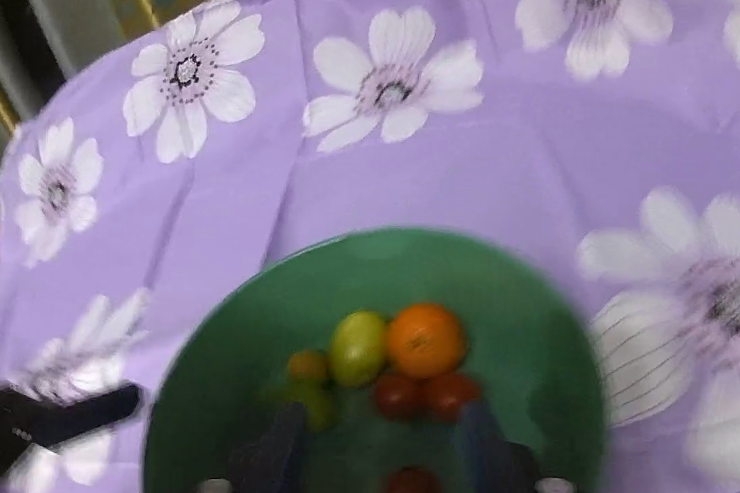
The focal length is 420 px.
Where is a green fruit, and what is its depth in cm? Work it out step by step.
Pixel: (357, 345)
Edge pixels: (356, 386), (357, 311)
Span in pixels = sqrt((357 - 356)^2 + (386 - 311)^2) = 75 px
Actual span: about 4.4 cm
Depth = focal length * actual span / span in pixels = 420 * 4.4 / 75 = 24.6 cm
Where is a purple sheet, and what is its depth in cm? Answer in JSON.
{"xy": [591, 94], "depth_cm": 42.2}
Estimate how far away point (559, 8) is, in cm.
40.7
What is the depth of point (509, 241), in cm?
29.8
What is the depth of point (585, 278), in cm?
26.2
